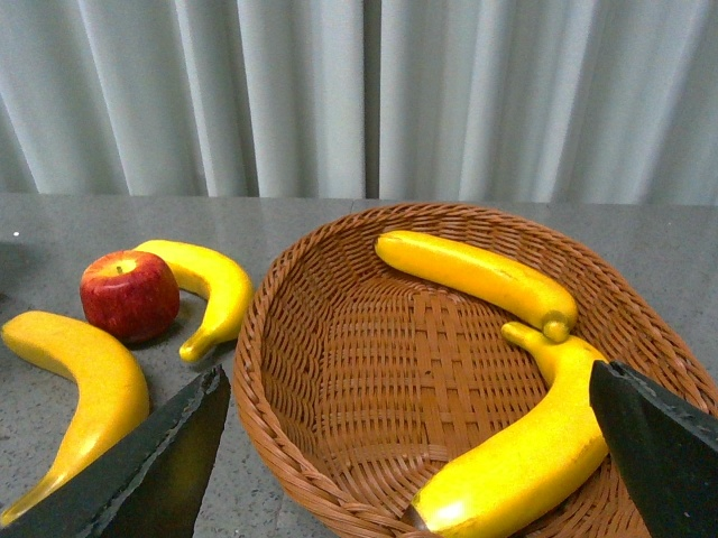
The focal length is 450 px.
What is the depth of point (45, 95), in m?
0.617
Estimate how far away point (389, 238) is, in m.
0.407
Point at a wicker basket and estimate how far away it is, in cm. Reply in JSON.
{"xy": [375, 372], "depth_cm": 31.8}
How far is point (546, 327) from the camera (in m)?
0.300
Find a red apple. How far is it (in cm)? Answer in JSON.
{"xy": [128, 286], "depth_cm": 33.5}
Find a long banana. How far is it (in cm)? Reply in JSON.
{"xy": [203, 269], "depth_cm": 39.4}
